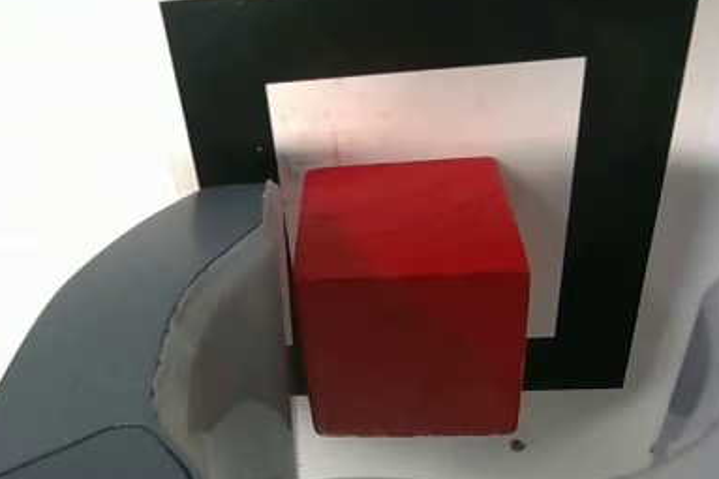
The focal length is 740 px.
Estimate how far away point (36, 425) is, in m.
0.08
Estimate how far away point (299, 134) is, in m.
0.15
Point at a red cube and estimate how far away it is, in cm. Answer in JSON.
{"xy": [410, 258], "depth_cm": 12.3}
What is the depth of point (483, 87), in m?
0.14
